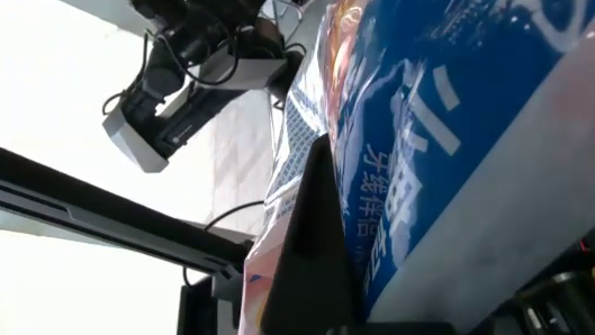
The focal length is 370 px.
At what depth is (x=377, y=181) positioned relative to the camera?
2.77 inches

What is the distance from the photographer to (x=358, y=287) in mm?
77

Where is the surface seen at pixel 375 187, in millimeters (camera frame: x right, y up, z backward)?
(15, -4, -71)

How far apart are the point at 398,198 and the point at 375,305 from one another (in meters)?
0.023

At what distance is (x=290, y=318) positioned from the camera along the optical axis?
0.072 meters

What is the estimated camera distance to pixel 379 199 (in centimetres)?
7.1

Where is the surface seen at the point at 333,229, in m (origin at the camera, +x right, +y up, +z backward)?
(0.008, -0.014, -0.084)

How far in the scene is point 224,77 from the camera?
47.0cm

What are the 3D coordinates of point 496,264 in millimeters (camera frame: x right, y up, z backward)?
(33, -16, -59)

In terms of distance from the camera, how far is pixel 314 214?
8.7 centimetres

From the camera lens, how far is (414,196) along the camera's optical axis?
0.191ft

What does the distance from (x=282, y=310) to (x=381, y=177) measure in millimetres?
33

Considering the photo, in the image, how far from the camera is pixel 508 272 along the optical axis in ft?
0.195

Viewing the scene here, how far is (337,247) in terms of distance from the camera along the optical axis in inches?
3.17
